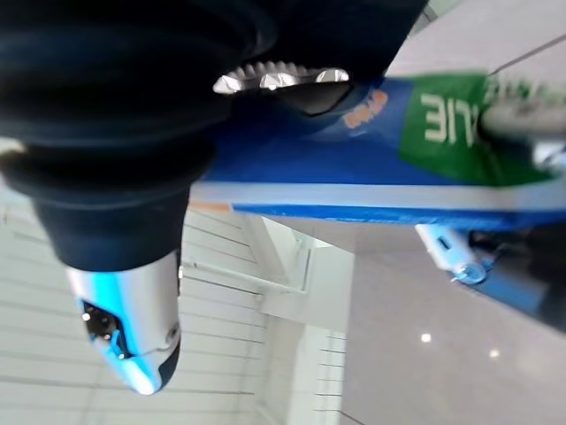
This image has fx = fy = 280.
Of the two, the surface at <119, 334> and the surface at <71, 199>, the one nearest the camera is the surface at <71, 199>.
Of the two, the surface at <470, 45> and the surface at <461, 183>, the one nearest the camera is the surface at <461, 183>.
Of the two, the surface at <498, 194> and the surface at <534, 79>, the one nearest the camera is the surface at <498, 194>.
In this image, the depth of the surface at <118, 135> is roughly 5.6 centimetres.
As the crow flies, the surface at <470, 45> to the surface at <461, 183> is 65.5 centimetres.
